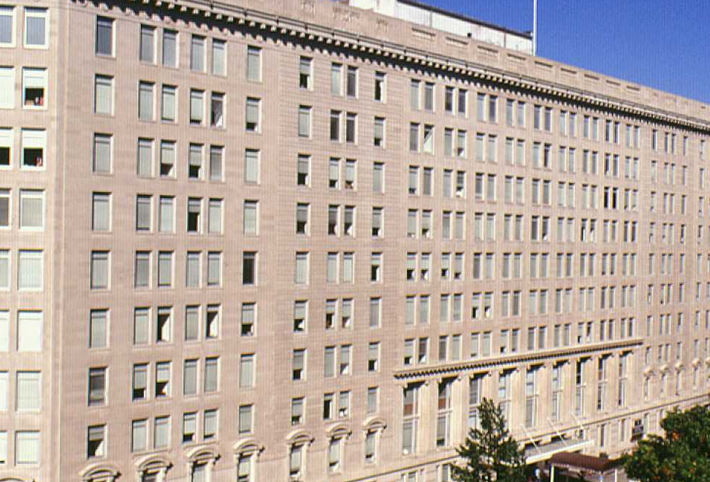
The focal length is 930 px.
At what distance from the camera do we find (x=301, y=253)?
55.8 m

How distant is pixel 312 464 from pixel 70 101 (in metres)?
26.3

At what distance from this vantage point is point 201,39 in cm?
5008

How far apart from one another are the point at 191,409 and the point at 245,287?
7534 mm

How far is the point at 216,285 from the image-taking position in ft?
168

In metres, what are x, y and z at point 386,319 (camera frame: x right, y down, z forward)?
(2.07, 5.18, 61.65)

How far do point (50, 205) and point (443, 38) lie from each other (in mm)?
32032

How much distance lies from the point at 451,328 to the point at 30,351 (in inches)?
1266

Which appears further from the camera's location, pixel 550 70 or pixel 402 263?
pixel 550 70

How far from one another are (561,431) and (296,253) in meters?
33.4

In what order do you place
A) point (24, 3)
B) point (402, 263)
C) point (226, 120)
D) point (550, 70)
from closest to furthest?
point (24, 3)
point (226, 120)
point (402, 263)
point (550, 70)

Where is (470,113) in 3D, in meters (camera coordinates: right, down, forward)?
(8.19, -9.13, 67.96)

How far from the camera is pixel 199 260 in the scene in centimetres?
5041

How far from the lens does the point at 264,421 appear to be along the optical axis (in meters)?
53.7

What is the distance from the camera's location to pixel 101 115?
45642mm

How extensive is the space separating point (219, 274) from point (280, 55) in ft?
43.7

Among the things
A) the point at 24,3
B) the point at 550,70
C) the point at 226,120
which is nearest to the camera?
the point at 24,3

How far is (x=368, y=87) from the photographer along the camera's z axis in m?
59.9

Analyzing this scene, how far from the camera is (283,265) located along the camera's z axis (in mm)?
54417

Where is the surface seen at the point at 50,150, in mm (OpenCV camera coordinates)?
(-14649, -4353, 43785)

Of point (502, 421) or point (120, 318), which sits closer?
point (120, 318)

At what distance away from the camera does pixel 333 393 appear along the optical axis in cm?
5808

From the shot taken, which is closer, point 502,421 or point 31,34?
point 31,34
